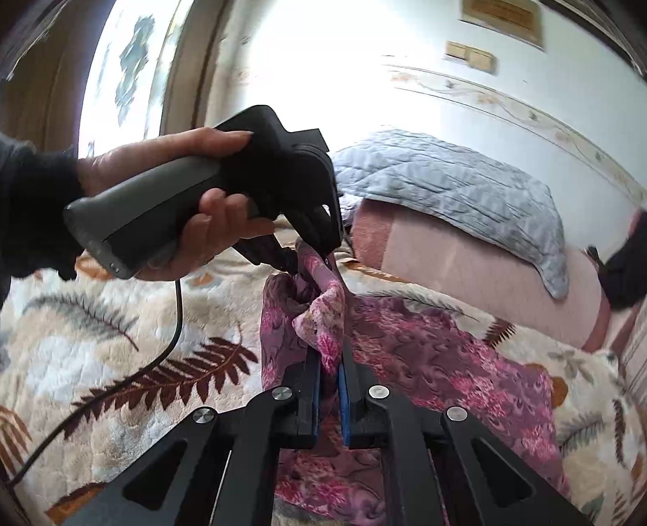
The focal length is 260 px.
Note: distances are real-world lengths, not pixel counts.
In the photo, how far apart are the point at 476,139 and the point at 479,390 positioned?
75.2 centimetres

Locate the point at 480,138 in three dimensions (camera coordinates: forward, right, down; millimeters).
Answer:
(634, 502, -408)

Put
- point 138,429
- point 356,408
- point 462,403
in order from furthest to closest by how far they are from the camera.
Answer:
1. point 462,403
2. point 138,429
3. point 356,408

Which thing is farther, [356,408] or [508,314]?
[508,314]

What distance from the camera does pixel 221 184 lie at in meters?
0.13

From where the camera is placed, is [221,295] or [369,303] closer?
[221,295]

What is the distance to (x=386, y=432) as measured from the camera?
6.0cm

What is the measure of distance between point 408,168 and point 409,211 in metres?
0.10

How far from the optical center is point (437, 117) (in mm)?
678

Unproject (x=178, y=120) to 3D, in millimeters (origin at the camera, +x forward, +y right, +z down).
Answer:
(838, -616, -618)

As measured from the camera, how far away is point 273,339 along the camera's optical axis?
13.7cm

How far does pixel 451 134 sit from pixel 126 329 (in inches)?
36.00

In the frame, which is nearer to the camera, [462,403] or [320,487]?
[320,487]

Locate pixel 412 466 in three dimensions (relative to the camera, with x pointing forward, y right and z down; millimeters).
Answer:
(43, 21, 47)

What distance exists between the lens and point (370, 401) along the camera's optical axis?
0.07 metres

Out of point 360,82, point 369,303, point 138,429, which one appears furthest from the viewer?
point 360,82

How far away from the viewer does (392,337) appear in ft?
0.97

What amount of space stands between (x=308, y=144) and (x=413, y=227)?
42.3cm

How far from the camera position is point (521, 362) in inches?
11.67

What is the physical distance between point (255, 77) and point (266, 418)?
1269mm

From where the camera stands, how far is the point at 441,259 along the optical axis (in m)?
0.52

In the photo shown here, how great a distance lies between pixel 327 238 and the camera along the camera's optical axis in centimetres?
23.2

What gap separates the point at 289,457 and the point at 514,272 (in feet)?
1.79
